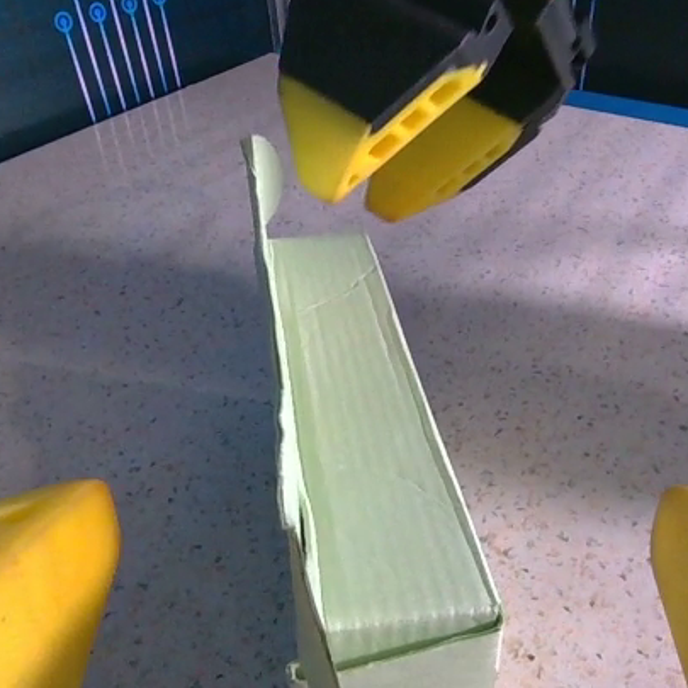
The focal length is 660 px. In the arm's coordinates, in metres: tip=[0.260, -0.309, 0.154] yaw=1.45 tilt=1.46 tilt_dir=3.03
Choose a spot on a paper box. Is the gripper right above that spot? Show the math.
Paper box: pixel (393, 585)
Going straight down, the gripper lands at: (388, 669)
Error right in the image ≈ 0.001 m
Error up in the image ≈ 0.014 m
Image right, in the arm's axes = (cos(yaw), sin(yaw)) = (cos(1.45), sin(1.45)) = (0.121, 0.993)
Image up, in the arm's axes = (-sin(yaw), cos(yaw)) = (-0.993, 0.121)
Move = error right × image right + error up × image up = 0.001 × (0.121, 0.993) + 0.014 × (-0.993, 0.121) = (-0.014, 0.003) m
Target = tip + move = (0.260, -0.309) + (-0.014, 0.003) = (0.246, -0.306) m
Length of the move = √((-0.014)² + 0.003²) = 0.014 m
Lined up (within 0.02 m)? 0.014 < 0.02, so yes
